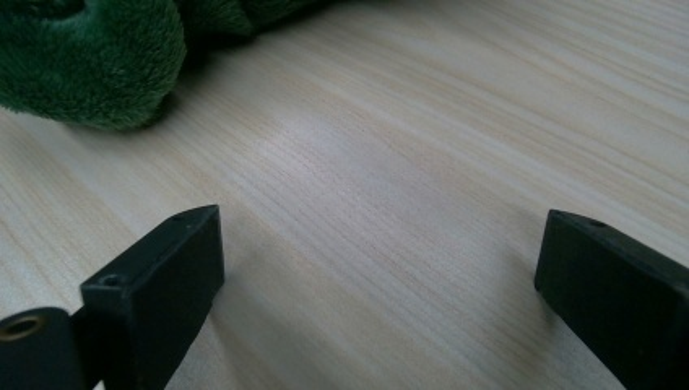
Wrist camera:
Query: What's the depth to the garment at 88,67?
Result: About 9.6cm
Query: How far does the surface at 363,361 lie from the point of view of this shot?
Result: About 9.0cm
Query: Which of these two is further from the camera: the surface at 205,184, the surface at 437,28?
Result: The surface at 437,28
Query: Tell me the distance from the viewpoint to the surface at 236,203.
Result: About 11.1cm
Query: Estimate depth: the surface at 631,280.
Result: About 6.0cm
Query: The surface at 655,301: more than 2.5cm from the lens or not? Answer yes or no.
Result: Yes
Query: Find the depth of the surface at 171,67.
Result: About 10.7cm
